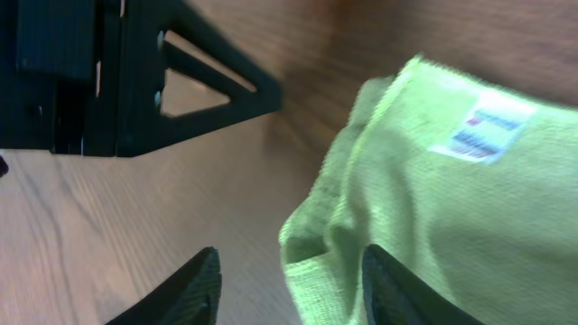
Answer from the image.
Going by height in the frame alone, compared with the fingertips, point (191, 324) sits lower.
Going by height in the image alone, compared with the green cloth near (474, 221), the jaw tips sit lower.
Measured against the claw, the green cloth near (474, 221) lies right.
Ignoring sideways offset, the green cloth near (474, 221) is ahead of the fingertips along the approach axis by 2 cm.
